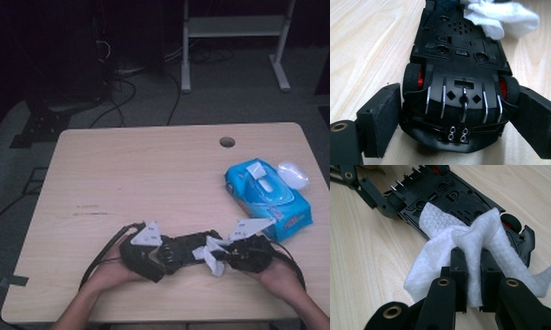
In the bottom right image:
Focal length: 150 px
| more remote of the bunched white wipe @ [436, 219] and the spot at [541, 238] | spot at [541, 238] |
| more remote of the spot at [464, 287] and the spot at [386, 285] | spot at [386, 285] |
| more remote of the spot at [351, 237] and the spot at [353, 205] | spot at [353, 205] |
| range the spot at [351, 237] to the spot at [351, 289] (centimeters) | 6.2 |
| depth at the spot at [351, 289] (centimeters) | 14.5 |
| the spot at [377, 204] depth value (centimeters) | 14.2 |
